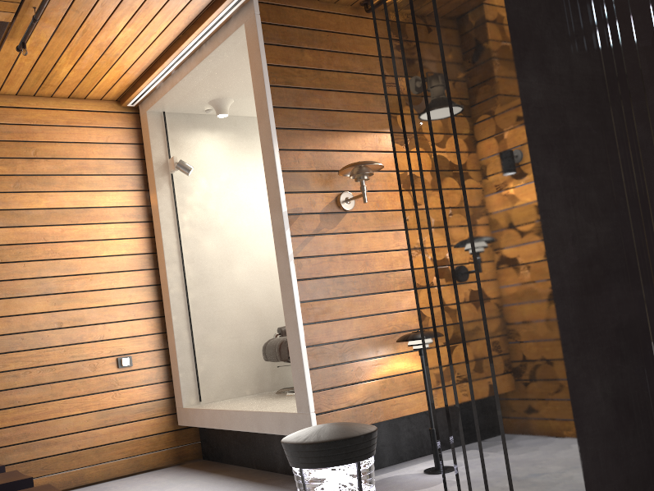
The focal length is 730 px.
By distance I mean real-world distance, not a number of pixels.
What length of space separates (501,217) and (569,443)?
587mm

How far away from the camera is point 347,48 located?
4.89 m

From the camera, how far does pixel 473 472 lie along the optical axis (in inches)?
71.0

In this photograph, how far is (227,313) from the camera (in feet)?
20.1

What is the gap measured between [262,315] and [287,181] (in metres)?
2.15

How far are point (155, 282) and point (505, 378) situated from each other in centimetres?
464

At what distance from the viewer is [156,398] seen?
582 centimetres

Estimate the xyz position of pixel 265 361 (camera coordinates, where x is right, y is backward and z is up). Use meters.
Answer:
(-0.53, -6.25, -1.01)

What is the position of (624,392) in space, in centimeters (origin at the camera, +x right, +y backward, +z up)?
(80, -198, -39)

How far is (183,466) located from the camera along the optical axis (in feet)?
18.8

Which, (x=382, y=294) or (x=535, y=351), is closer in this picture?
(x=535, y=351)

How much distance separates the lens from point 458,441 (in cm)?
184

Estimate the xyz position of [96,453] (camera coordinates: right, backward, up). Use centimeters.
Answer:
(-177, -548, -160)

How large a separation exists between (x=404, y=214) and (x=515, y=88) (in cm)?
43

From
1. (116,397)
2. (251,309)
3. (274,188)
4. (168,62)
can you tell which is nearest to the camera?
(274,188)

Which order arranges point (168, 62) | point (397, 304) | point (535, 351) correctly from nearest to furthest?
point (535, 351)
point (397, 304)
point (168, 62)

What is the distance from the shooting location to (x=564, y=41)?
2.08m

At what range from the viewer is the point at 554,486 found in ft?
5.78

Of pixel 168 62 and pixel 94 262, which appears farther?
pixel 94 262

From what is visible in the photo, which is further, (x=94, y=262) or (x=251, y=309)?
(x=251, y=309)

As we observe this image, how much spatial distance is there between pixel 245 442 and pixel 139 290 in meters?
1.55

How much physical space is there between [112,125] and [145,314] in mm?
1593

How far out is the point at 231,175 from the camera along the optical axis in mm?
6373
